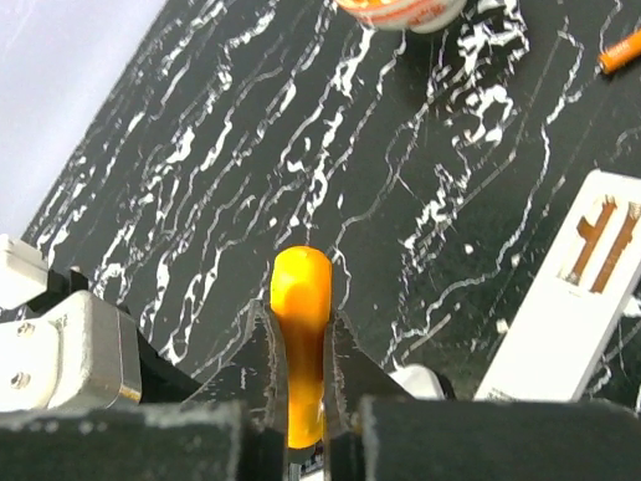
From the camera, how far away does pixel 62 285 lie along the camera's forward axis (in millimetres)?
170

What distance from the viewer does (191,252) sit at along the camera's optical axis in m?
0.412

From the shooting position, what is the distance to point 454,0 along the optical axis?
0.318 m

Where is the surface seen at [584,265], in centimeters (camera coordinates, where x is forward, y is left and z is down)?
(21.9, -11.9, 1.1)

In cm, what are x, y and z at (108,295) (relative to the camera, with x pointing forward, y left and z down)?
(45.8, 20.1, 5.2)

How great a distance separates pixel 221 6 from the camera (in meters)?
0.567

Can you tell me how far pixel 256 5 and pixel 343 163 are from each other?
26.9cm

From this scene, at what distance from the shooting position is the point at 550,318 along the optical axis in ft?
0.706

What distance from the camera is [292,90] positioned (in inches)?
16.74

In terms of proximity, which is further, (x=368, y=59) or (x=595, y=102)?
(x=368, y=59)

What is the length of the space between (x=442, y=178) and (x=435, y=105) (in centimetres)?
5.9

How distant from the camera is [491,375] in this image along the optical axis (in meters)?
0.218

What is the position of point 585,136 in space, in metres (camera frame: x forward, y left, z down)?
(0.262, -0.142, -0.056)

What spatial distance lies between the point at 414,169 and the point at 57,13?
0.546 metres

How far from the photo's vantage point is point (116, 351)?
0.157 metres

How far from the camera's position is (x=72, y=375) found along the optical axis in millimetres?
141

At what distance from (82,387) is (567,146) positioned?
0.257m

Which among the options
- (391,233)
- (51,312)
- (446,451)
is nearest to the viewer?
(446,451)

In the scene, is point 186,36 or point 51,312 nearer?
point 51,312

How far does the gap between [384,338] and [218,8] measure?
1.525ft

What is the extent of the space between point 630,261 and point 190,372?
0.287 metres

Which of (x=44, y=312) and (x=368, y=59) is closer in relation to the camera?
(x=44, y=312)

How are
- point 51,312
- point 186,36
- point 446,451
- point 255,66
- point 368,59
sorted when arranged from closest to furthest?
1. point 446,451
2. point 51,312
3. point 368,59
4. point 255,66
5. point 186,36
